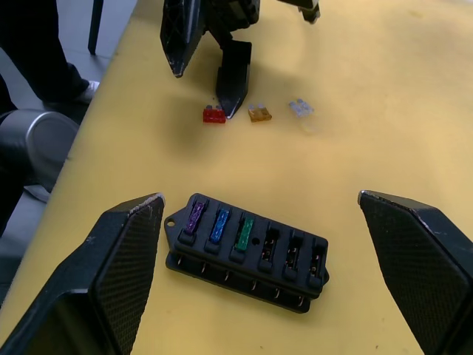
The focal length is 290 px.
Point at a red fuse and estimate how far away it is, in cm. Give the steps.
Position in the image: (212, 115)
Edges: (203, 113), (224, 114)
Span in the image = sqrt((224 - 203)^2 + (114 - 113)^2) = 21 px
Real span: about 1.7 cm
Depth = focal length * real span / span in the image = 290 * 1.7 / 21 = 23.5 cm
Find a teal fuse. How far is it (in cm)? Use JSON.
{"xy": [242, 243], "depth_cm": 16.4}
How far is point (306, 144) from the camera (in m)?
0.245
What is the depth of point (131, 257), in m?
0.072
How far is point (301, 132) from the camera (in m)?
0.250
